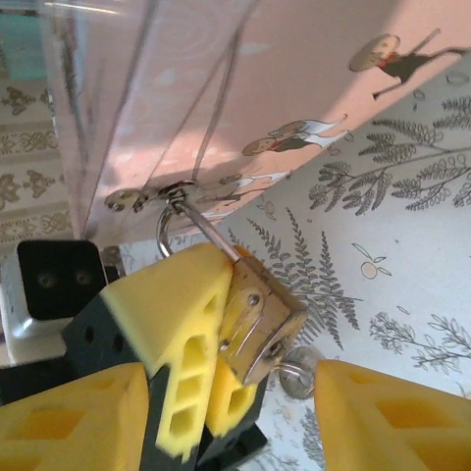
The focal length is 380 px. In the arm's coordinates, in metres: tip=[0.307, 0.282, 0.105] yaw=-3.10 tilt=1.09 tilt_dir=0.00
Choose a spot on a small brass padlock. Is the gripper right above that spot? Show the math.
Small brass padlock: at (265, 313)
Spot straight below the gripper: (460, 286)
Error right in the image ≈ -0.011 m
Error up in the image ≈ 0.007 m (as if seen from straight overhead; perspective puts the point's pixel below the landing spot)
Image right, in the arm's axes = (cos(yaw), sin(yaw)) = (cos(-3.10), sin(-3.10)) = (-0.999, -0.042)
Image up, in the arm's axes = (-sin(yaw), cos(yaw)) = (0.042, -0.999)
Move = error right · image right + error up · image up = -0.011 · (-0.999, -0.042) + 0.007 · (0.042, -0.999) = (0.011, -0.007) m
Target = tip + move = (0.307, 0.282) + (0.011, -0.007) = (0.318, 0.275) m
Length of the move = √(0.011² + (-0.007)²) = 0.013 m
Lined up (within 0.02 m)? 0.013 < 0.02, so yes
